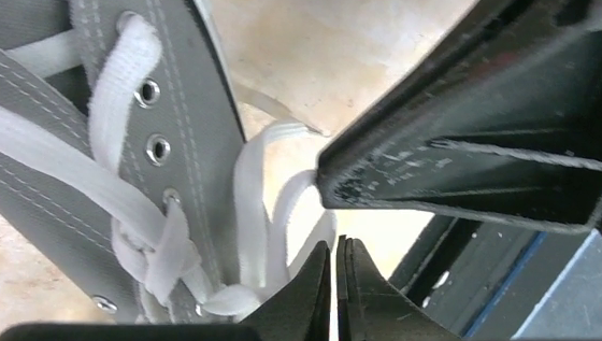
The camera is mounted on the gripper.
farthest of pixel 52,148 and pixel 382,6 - Pixel 382,6.
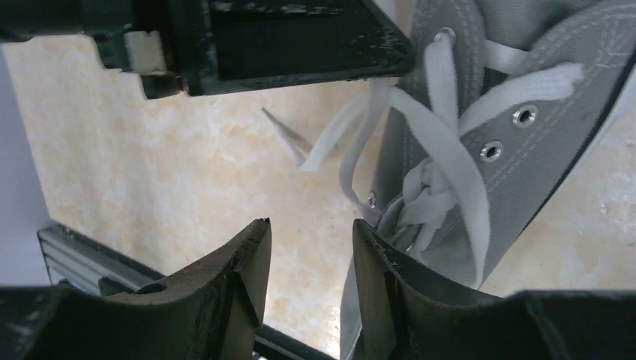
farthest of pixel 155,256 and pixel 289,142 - Pixel 155,256.
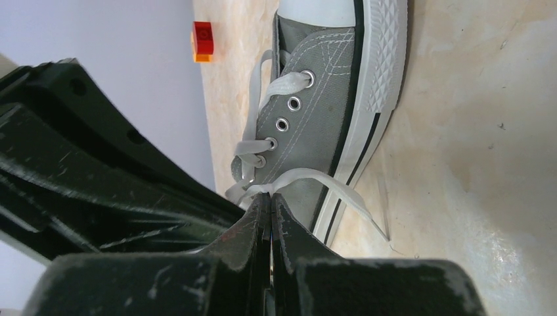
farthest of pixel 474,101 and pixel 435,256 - Pixel 435,256.
